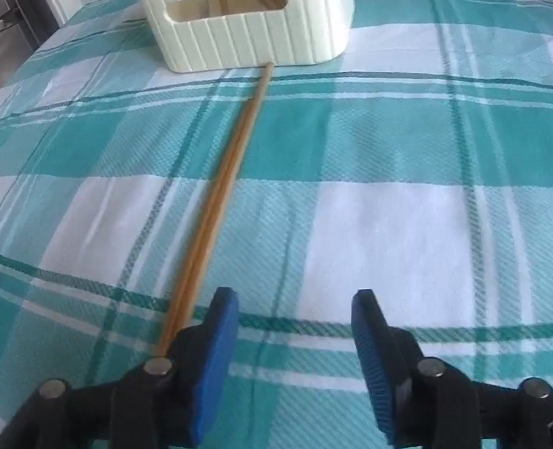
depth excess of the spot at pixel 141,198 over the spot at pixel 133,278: 31 mm
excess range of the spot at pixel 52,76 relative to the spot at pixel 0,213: 130 mm
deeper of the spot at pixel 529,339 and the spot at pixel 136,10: the spot at pixel 136,10
